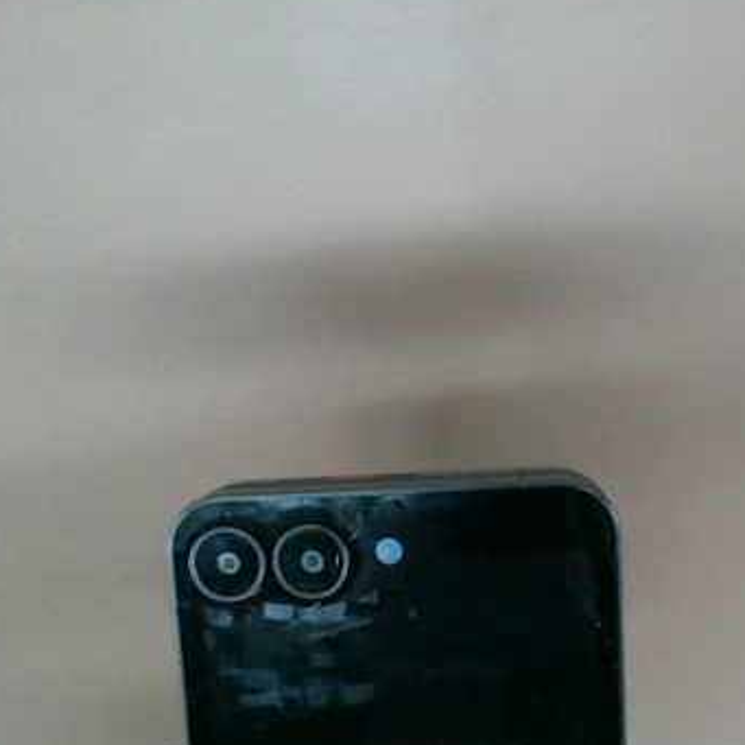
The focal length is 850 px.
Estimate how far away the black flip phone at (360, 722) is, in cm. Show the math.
Physical span ≈ 7.3 cm
Endpoints: (189, 730), (621, 711)
Span in pixels = sqrt((621 - 189)^2 + (730 - 711)^2) = 432 px
Distance from the camera = focal length * physical span / span in pixels = 850 * 7.3 / 432 = 14.4 cm
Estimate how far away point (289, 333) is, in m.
0.265
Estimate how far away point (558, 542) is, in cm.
13.8
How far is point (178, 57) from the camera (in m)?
0.235
